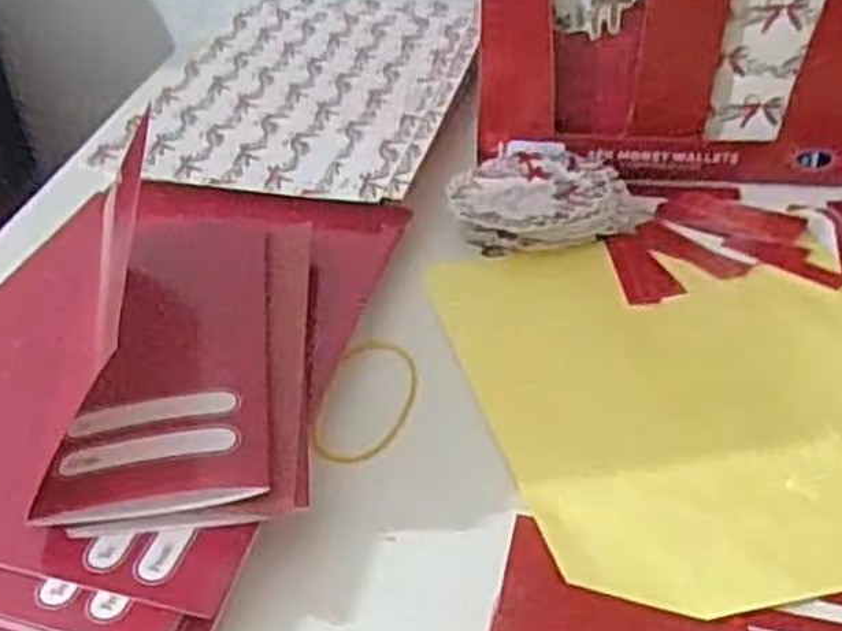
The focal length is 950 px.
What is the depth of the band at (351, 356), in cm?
40.1
